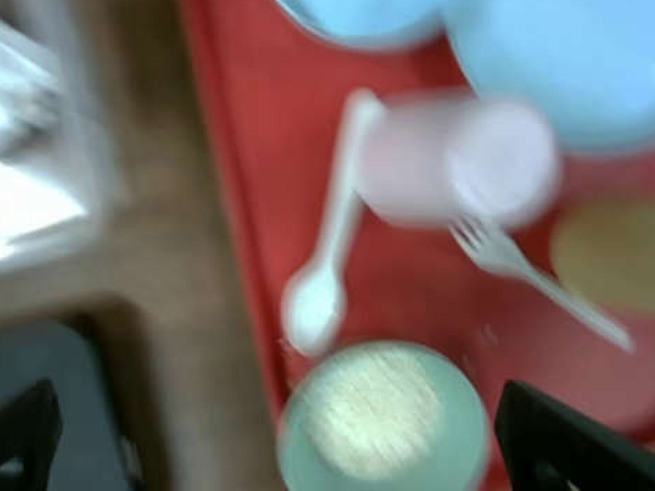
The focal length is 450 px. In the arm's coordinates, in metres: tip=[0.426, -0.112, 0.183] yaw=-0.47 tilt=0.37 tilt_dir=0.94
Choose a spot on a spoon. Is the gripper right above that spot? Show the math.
Spoon: at (313, 308)
Going straight down, the gripper lands at: (261, 268)
Offset right in the image ≈ 0.033 m
Offset up in the image ≈ -0.025 m
Image right, in the arm's axes = (cos(yaw), sin(yaw)) = (cos(-0.47), sin(-0.47)) = (0.892, -0.453)
Image up, in the arm's axes = (-sin(yaw), cos(yaw)) = (0.453, 0.892)
Move = offset right × image right + offset up × image up = 0.033 × (0.892, -0.453) + (-0.025) × (0.453, 0.892) = (0.018, -0.037) m
New position = tip + move = (0.426, -0.112) + (0.018, -0.037) = (0.444, -0.149) m
Length of the move = √(0.018² + (-0.037)²) = 0.041 m
Lined up (within 0.02 m)? 0.041 ≥ 0.02, so no
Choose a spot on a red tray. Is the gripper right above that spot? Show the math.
Red tray: at (276, 78)
Going straight down, the gripper lands at: (261, 268)
Offset right in the image ≈ 0.008 m
Offset up in the image ≈ 0.115 m
Image right, in the arm's axes = (cos(yaw), sin(yaw)) = (cos(-0.47), sin(-0.47)) = (0.892, -0.453)
Image up, in the arm's axes = (-sin(yaw), cos(yaw)) = (0.453, 0.892)
Move = offset right × image right + offset up × image up = 0.008 × (0.892, -0.453) + 0.115 × (0.453, 0.892) = (0.059, 0.099) m
New position = tip + move = (0.426, -0.112) + (0.059, 0.099) = (0.485, -0.013) m
Length of the move = √(0.059² + 0.099²) = 0.115 m
Lined up (within 0.02 m)? 0.115 ≥ 0.02, so no
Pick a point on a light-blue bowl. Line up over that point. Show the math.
Light-blue bowl: at (609, 54)
Going straight down, the gripper lands at: (261, 268)
Offset right in the image ≈ 0.216 m
Offset up in the image ≈ 0.135 m
Image right, in the arm's axes = (cos(yaw), sin(yaw)) = (cos(-0.47), sin(-0.47)) = (0.892, -0.453)
Image up, in the arm's axes = (-sin(yaw), cos(yaw)) = (0.453, 0.892)
Move = offset right × image right + offset up × image up = 0.216 × (0.892, -0.453) + 0.135 × (0.453, 0.892) = (0.254, 0.023) m
New position = tip + move = (0.426, -0.112) + (0.254, 0.023) = (0.680, -0.089) m
Length of the move = √(0.254² + 0.023²) = 0.255 m
Lined up before the move (within 0.02 m)? 0.255 ≥ 0.02, so no
